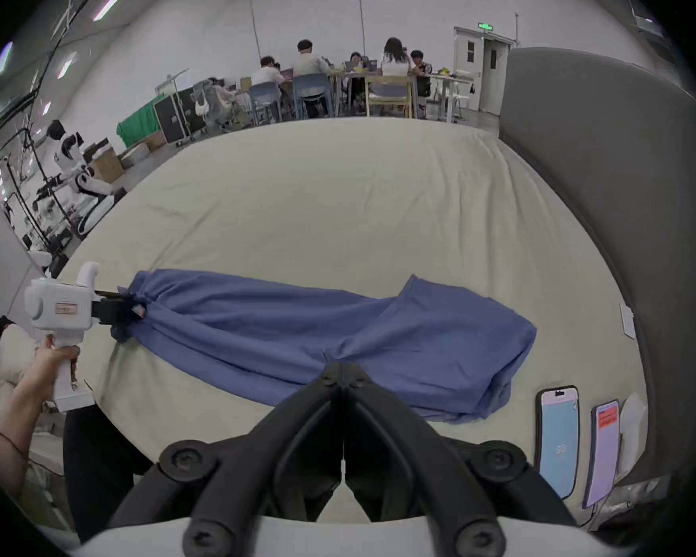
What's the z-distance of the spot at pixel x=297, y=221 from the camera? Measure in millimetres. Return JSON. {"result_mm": 431}
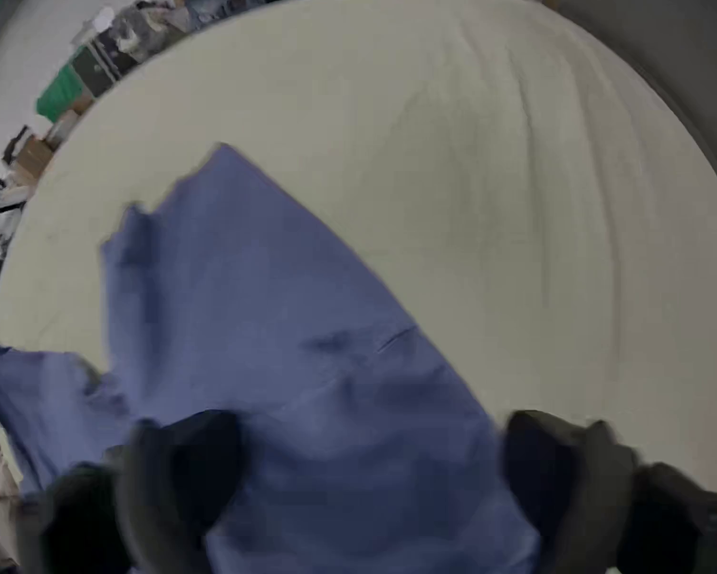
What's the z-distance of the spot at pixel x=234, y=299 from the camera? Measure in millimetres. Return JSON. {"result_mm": 155}
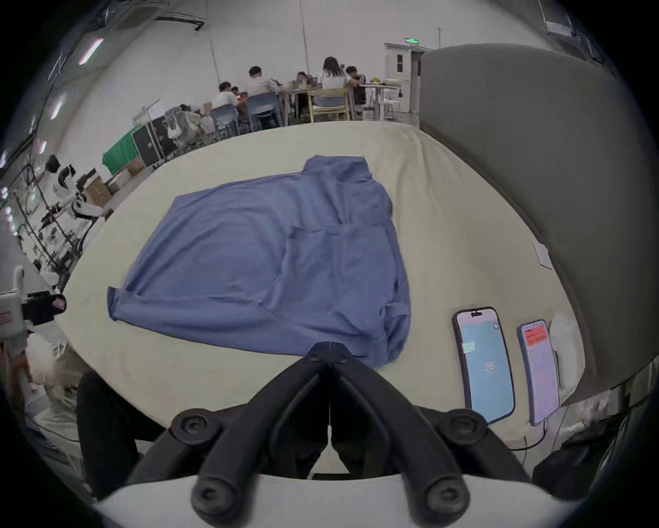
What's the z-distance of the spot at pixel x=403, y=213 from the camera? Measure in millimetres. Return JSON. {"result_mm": 374}
